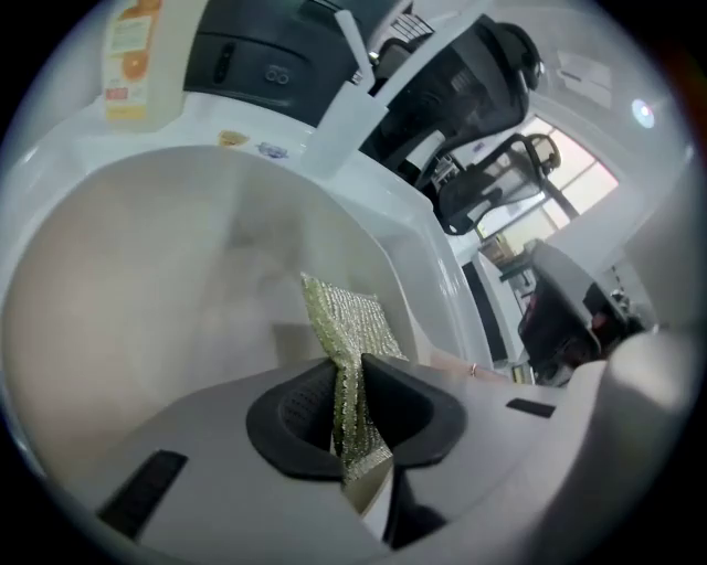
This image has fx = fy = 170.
Prompt: What's the distance from my viewpoint to point (314,348)? [centimetres] Roughly is fine.
Response: about 19 cm

Prompt: What's the distance from my viewpoint to point (412,298)? [centimetres] Roughly is fine.
Response: about 24 cm

Prompt: What's the distance from my viewpoint to point (458,198)? [centimetres] Roughly is fine.
Response: about 80 cm

Prompt: What's the distance from my viewpoint to point (377,262)? [centimetres] Roughly is fine.
Response: about 18 cm

Prompt: What's the distance from my viewpoint to point (265,260)? [centimetres] Roughly is fine.
Response: about 19 cm

